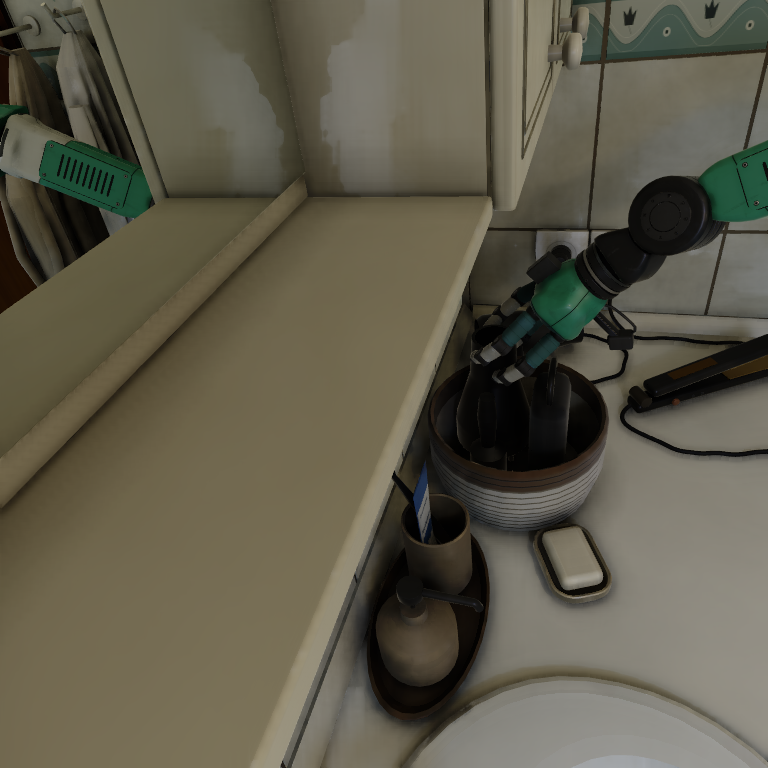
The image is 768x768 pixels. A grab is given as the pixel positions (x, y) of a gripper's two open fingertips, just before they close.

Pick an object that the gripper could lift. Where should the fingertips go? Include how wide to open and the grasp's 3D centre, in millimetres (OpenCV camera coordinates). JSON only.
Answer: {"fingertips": [[532, 570], [608, 555]], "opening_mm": 90, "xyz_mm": [217, 208, 702]}

